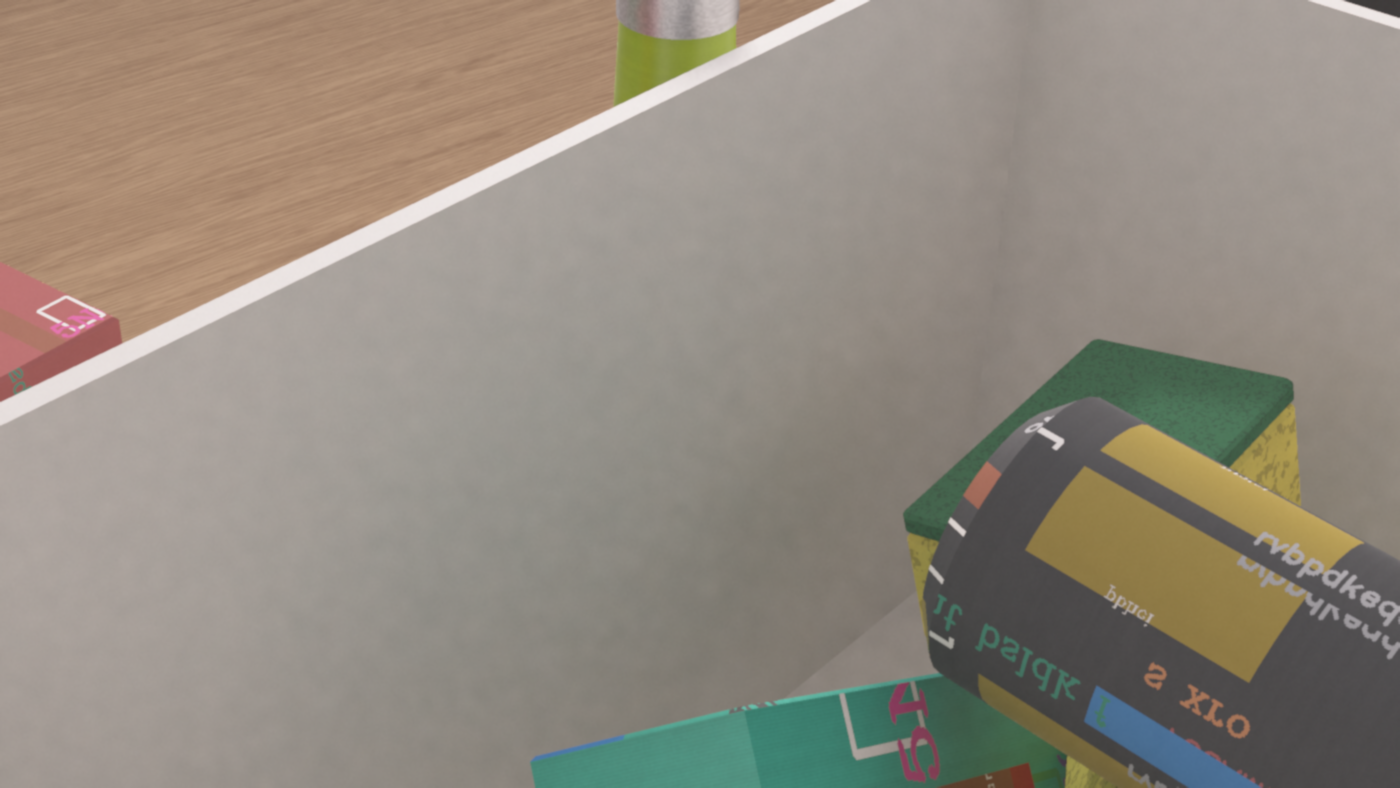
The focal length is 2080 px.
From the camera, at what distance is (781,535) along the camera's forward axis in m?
0.574

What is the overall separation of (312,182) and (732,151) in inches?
94.59

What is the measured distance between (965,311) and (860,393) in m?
0.051

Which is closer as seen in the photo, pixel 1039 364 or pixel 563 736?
pixel 563 736

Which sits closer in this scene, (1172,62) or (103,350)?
(103,350)

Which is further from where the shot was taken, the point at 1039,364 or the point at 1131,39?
the point at 1039,364

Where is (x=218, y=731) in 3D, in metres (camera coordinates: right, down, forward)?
(-0.097, 0.068, 0.421)

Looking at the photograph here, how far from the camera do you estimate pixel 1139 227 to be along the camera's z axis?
57.2 centimetres

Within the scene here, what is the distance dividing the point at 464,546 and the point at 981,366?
222 millimetres

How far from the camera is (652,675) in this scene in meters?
0.549

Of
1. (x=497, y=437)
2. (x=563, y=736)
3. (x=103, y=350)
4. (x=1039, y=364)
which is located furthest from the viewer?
(x=1039, y=364)

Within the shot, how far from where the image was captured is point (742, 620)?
1.889 feet

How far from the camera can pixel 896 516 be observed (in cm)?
62.6

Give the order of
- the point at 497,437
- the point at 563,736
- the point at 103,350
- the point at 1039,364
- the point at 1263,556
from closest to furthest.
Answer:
1. the point at 1263,556
2. the point at 103,350
3. the point at 497,437
4. the point at 563,736
5. the point at 1039,364

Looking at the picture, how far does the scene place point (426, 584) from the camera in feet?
1.495

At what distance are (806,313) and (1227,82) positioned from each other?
12.3cm

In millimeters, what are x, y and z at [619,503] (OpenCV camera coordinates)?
(-19, 27, 503)

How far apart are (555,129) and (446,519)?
2.549m

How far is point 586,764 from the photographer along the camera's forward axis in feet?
1.210

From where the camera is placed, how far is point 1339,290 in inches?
21.20

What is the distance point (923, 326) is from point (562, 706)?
15.5 centimetres

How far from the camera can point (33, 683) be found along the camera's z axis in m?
0.375

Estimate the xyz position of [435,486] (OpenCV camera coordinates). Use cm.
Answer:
(-5.7, 2.0, 44.4)
